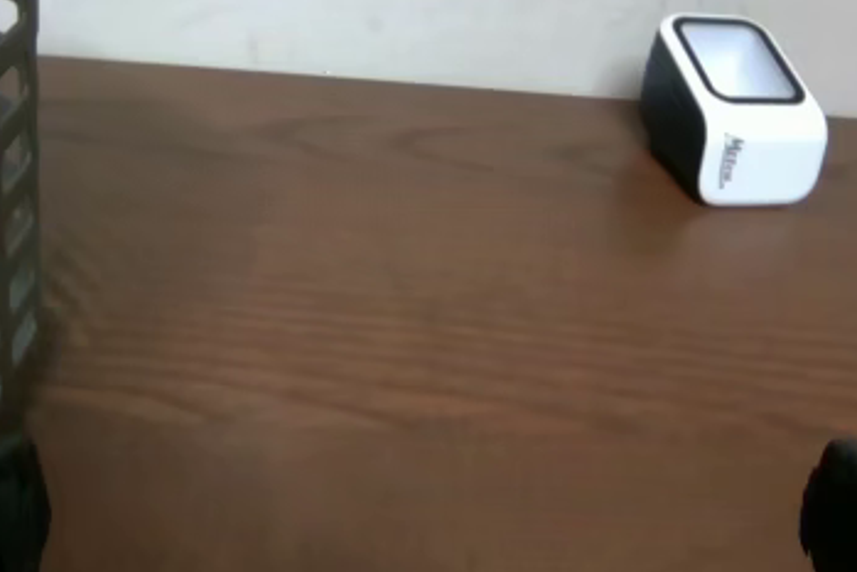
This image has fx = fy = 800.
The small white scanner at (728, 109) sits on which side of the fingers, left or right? right
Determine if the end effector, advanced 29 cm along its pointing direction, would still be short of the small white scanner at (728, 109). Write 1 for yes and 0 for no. 1
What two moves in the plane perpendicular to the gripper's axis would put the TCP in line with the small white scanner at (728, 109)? right by 18.4 cm, then down by 8.9 cm
